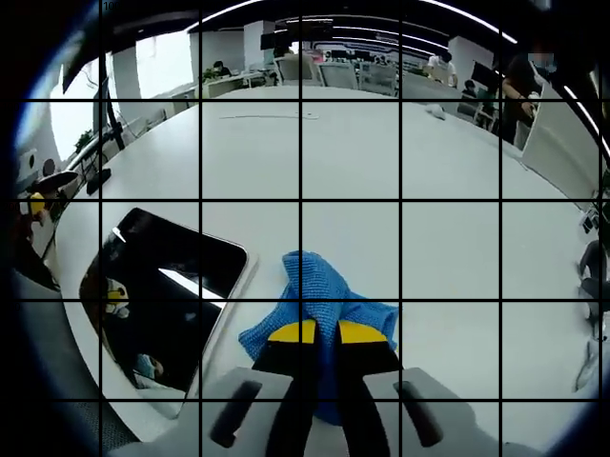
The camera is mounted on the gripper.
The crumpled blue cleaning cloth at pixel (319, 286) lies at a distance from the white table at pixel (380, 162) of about 9.4 inches.
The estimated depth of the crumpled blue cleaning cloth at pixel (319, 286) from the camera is 4.1 inches.
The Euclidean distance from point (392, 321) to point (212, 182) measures 10.1 inches.
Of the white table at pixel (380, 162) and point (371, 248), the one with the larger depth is the white table at pixel (380, 162).
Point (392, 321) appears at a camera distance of 4.5 inches.
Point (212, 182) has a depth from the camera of 9.4 inches.
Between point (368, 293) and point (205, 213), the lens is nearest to point (368, 293).
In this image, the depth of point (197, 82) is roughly 111.2 inches.
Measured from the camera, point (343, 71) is 49.7 inches away.
